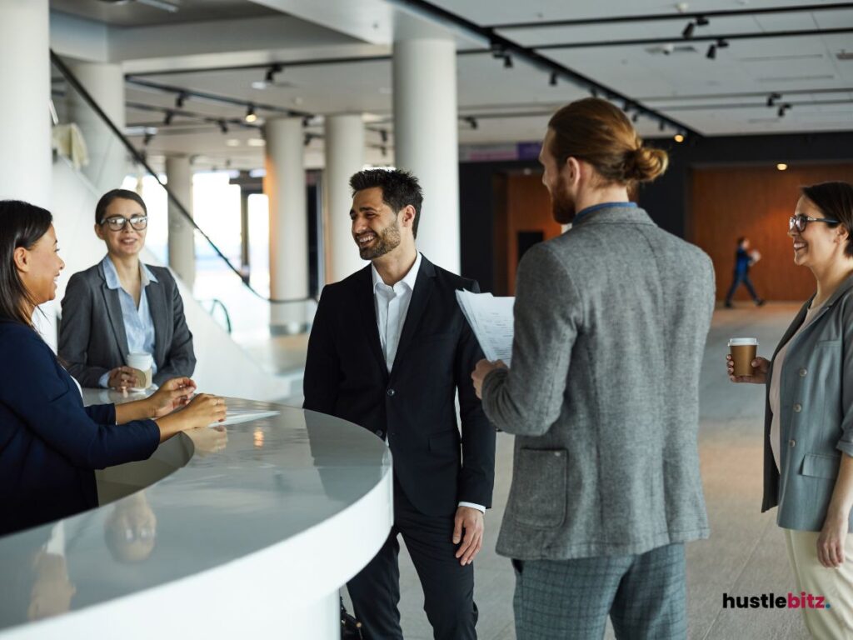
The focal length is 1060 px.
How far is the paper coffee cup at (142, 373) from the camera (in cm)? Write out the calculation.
Edges: (140, 351), (140, 389)
Real size ≈ 13.4 cm
Apparent size = 389 − 351 = 38 px
Depth = focal length × real size / apparent size = 1060 × 13.4 / 38 = 373.8 cm
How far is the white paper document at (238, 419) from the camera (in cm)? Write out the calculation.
Edges: (211, 424), (277, 414)
Real size ≈ 18.9 cm
Apparent size = √((277 − 211)² + (424 − 414)²) = 67 px
Depth = focal length × real size / apparent size = 1060 × 18.9 / 67 = 299.0 cm
